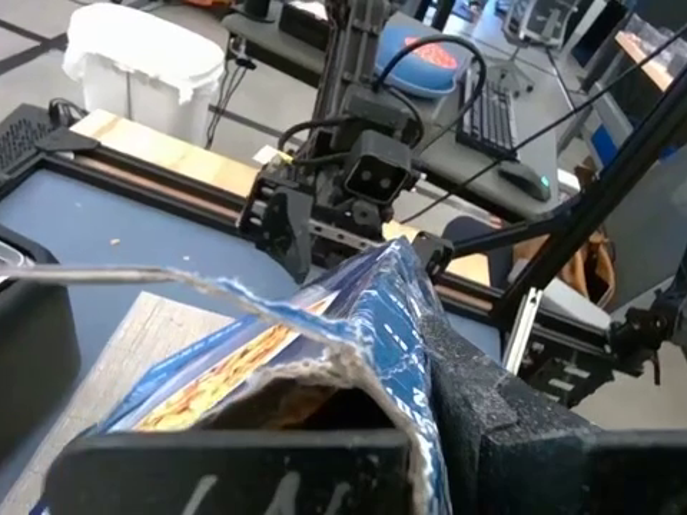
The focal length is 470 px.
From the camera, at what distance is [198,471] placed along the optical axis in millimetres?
36

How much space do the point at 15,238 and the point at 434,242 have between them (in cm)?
33.9

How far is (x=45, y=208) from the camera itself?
2.104ft

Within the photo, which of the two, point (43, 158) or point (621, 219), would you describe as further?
point (621, 219)

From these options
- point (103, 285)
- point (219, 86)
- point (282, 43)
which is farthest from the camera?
point (219, 86)

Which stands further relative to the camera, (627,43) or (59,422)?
(627,43)

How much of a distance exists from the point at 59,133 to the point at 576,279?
1.13 m

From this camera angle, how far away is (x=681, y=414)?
6.471 ft

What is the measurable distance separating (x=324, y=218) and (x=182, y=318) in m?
0.29

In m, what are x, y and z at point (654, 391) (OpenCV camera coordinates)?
(1.438, 0.619, 2.022)

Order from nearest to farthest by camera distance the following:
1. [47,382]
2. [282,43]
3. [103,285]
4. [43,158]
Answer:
[47,382] < [103,285] < [43,158] < [282,43]

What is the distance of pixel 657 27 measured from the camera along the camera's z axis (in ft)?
8.65

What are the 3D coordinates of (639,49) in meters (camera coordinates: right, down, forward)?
(1.702, -1.200, 2.538)

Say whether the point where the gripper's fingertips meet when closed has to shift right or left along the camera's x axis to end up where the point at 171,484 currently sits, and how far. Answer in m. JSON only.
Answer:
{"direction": "left", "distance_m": 0.031}

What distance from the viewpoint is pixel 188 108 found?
1.52m

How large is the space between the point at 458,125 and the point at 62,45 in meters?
2.26

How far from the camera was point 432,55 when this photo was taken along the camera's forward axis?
0.98 m

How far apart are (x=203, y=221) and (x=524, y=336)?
514 mm

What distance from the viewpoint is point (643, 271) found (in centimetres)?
107.6

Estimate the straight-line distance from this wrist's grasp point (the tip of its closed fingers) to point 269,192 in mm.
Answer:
287

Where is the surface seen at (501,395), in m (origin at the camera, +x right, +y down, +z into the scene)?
(0.023, 0.020, 0.067)

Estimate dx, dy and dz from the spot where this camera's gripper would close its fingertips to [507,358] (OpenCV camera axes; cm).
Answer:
(23.1, 13.4, 57.8)

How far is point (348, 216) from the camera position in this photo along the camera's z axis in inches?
15.56

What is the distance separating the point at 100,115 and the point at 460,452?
2.956 ft

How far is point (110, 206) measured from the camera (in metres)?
0.68

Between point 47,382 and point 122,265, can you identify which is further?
point 122,265

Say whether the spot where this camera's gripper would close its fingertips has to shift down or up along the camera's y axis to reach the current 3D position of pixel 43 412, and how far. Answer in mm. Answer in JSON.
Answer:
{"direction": "down", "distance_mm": 124}
